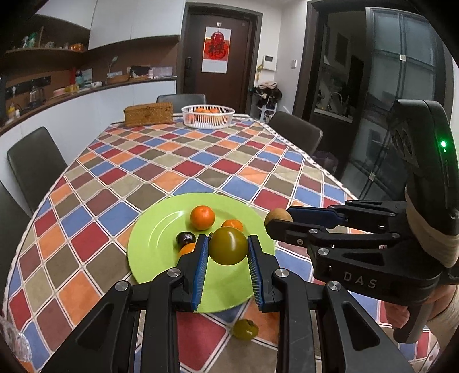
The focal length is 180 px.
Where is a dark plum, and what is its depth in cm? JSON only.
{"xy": [186, 239], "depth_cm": 23.9}
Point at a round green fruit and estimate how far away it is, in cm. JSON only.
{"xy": [229, 245], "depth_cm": 10.9}
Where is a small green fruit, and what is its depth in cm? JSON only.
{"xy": [245, 329], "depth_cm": 14.9}
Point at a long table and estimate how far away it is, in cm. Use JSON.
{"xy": [201, 161], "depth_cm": 49.2}
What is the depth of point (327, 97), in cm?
218.2
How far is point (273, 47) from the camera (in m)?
1.659
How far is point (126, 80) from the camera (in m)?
1.366
